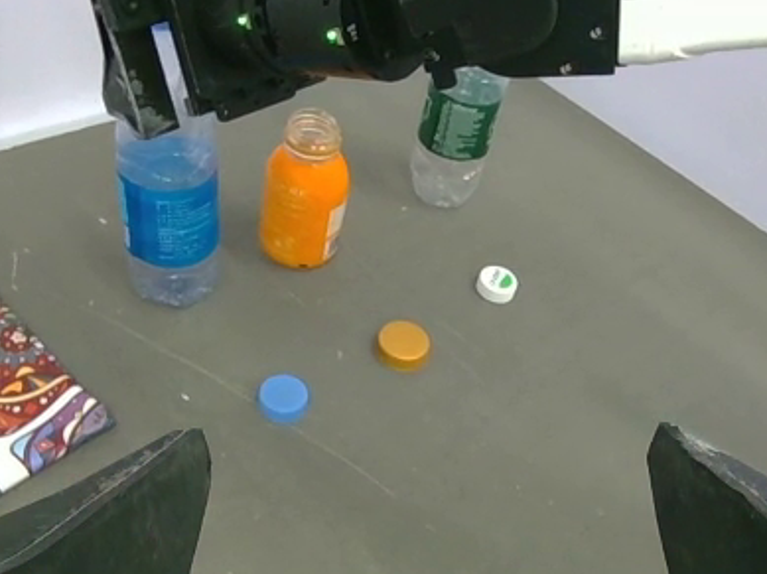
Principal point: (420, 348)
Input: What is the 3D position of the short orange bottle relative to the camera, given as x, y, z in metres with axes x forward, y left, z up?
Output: (0.550, 0.081, 0.124)
